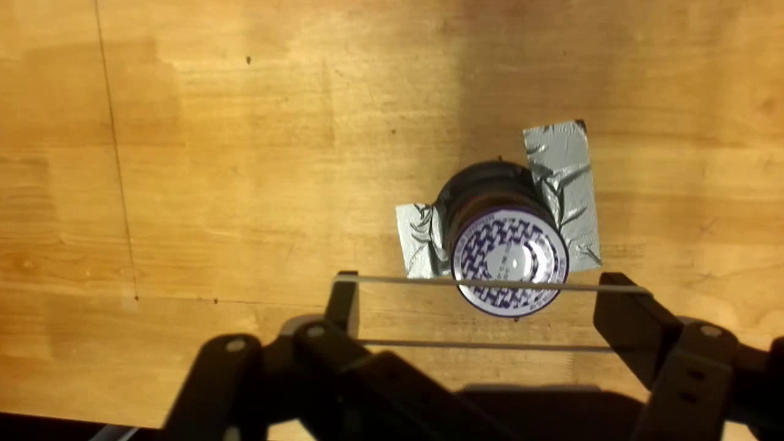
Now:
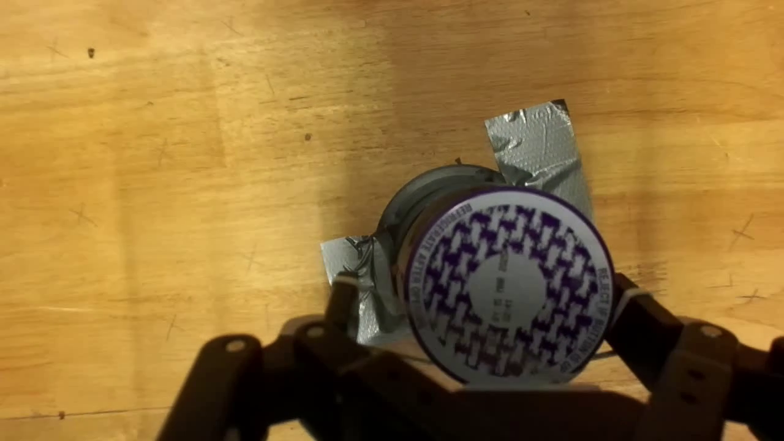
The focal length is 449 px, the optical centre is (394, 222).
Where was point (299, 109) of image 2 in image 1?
[389, 111]
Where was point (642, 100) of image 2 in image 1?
[644, 124]
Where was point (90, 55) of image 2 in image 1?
[248, 61]
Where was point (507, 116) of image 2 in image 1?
[540, 128]
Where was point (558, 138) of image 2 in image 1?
[576, 147]
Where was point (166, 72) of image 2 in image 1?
[299, 77]
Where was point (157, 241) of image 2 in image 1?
[285, 194]
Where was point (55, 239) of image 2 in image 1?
[218, 186]
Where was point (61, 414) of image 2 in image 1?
[215, 300]
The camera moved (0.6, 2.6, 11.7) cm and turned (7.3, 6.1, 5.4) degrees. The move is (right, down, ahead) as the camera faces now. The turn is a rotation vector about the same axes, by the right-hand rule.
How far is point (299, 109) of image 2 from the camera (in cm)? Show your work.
Match in image 1: (389, 111)
Lens distortion: small
Corrected for the turn = (389, 111) rotated by (-7.3, -6.1, -5.4) degrees = (334, 173)
Disparity in y = 173 - 109 = 64 px
Pixels from centre = 173 - 222 = -49 px
Depth = (focal length * move down - pixels from centre * move ahead) / disparity = (449 * 2.6 - (-49) * 11.7) / 64 = (1167.4 - (-573.3)) / 64 = 1740.7 / 64 = 27.2 cm
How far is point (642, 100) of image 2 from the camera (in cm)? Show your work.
Match in image 1: (644, 124)
Lens distortion: small
Corrected for the turn = (644, 124) rotated by (-7.3, -6.1, -5.4) degrees = (573, 167)
Disparity in x = 573 - 642 = -69 px
Pixels from centre = 573 - 394 = 179 px
Depth = (focal length * move right - pixels from centre * move ahead) / disparity = (449 * 0.6 - 179 * 11.7) / (-69) = (269.4 - 2094.3) / (-69) = -1824.9 / (-69) = 26.4 cm
